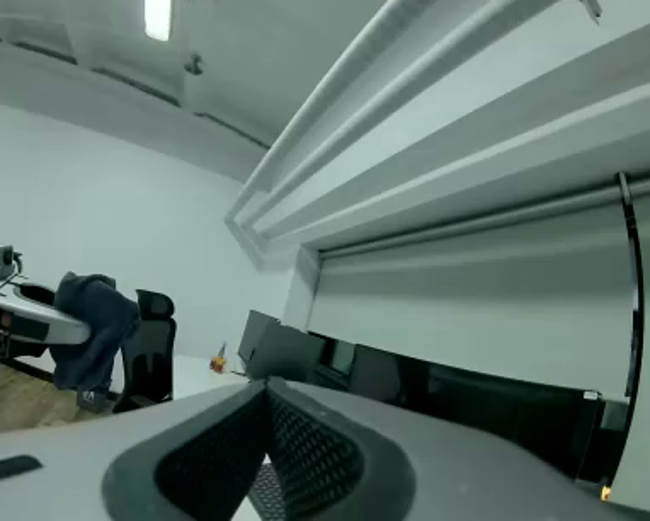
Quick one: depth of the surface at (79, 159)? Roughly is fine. 1.6m
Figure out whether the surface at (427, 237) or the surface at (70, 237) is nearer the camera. the surface at (427, 237)
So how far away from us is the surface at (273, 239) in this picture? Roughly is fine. 2.4m
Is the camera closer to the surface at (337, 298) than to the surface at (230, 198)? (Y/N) Y
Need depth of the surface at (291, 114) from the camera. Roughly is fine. 2.4m
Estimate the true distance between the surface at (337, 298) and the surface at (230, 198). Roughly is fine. 1.6m
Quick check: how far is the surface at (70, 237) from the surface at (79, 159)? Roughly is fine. 0.8m
